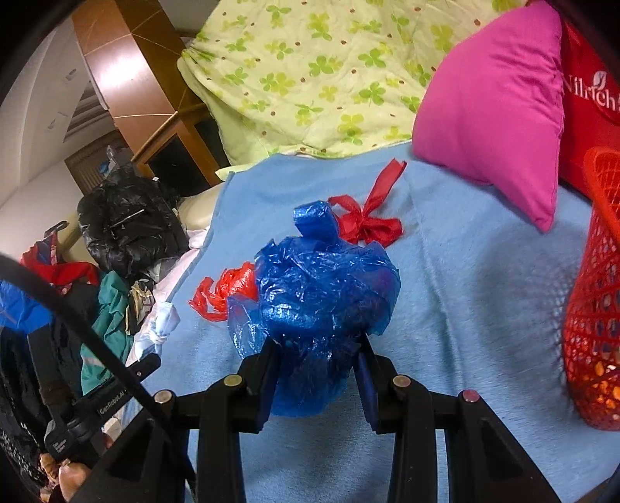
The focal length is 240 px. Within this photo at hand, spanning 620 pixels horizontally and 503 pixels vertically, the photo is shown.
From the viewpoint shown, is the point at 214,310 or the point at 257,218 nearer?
the point at 214,310

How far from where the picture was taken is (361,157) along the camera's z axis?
582 millimetres

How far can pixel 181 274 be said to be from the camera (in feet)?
1.840

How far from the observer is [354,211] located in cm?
31.3

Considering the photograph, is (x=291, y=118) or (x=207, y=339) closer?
(x=207, y=339)

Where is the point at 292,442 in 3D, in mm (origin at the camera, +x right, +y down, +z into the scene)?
(-19, 147, 168)

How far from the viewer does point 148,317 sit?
0.494m

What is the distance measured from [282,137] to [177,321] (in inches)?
31.40

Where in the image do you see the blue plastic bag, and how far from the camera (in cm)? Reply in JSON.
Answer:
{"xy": [322, 286], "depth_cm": 10.0}

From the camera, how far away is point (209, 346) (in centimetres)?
30.6

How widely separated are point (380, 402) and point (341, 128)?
81.7 centimetres

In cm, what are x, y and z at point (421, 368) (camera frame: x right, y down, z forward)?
(8.8, 7.8, 17.1)

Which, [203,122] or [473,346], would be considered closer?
[473,346]

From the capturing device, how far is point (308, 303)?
9.7 cm

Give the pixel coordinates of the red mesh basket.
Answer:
[597, 310]

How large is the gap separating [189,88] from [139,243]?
2.588ft

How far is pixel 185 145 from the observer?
79.9 cm

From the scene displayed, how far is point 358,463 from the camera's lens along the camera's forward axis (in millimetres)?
136

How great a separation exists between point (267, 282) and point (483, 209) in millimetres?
298
